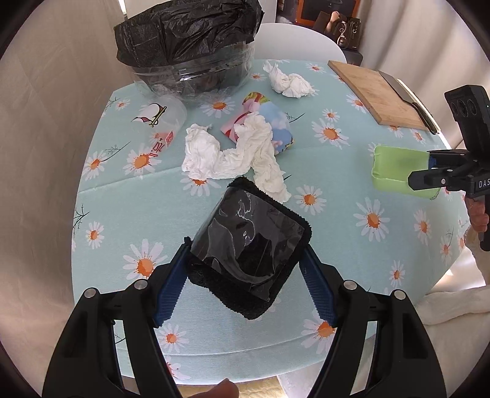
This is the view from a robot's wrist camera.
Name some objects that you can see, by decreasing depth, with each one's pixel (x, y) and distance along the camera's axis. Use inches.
- wooden cutting board: [382, 102]; 12.4 in
- crumpled white tissue: [292, 85]; 10.9 in
- crumpled white tissue: [204, 159]; 9.3 in
- colorful plastic wrapper: [282, 138]; 9.2 in
- clear plastic cup: [167, 115]; 8.6 in

